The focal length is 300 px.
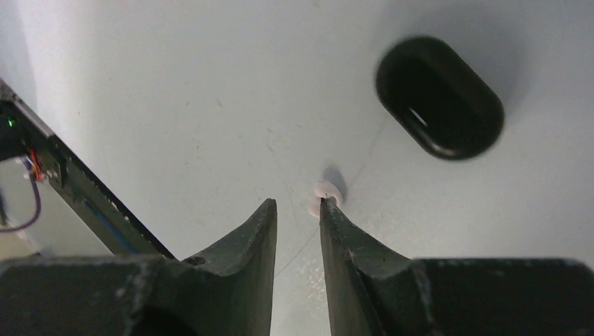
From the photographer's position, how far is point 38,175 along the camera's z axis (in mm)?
476

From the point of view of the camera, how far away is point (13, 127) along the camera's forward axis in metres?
0.440

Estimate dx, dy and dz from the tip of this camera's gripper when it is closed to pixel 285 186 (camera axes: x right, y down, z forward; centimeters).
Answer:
(-1.1, -0.4, 8.7)

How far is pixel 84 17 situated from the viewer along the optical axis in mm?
280

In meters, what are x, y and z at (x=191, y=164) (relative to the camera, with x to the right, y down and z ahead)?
(-0.103, -0.005, 0.287)

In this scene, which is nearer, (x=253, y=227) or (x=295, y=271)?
(x=253, y=227)

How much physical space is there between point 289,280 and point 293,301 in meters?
0.026

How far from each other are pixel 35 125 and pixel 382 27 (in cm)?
51.3

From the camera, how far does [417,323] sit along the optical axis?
3.7 centimetres

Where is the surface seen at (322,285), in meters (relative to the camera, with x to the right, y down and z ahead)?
(0.020, 0.101, 0.262)

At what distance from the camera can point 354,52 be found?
0.550ft

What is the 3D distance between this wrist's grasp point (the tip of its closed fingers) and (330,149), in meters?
0.064

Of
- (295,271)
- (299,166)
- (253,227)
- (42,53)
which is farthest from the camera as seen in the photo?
(42,53)

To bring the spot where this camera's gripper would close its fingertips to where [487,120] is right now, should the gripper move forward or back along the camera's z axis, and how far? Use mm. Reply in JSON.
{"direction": "back", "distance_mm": 19}

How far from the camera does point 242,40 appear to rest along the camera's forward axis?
0.662 ft

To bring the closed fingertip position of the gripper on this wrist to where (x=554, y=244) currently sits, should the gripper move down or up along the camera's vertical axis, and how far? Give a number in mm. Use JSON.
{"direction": "down", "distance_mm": 22}

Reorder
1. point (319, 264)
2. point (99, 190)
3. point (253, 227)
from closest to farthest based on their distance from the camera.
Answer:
point (253, 227)
point (319, 264)
point (99, 190)

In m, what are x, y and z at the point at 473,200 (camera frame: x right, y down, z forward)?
(0.097, 0.017, 0.167)

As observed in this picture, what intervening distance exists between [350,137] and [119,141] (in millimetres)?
281

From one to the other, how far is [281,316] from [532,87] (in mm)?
293

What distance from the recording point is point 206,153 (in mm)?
269

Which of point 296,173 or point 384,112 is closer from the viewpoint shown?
point 384,112

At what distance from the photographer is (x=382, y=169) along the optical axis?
18.7 centimetres

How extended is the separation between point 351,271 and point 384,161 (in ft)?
0.428

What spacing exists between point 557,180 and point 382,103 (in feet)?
0.298

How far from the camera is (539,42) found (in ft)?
0.415

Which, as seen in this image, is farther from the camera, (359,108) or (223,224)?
(223,224)
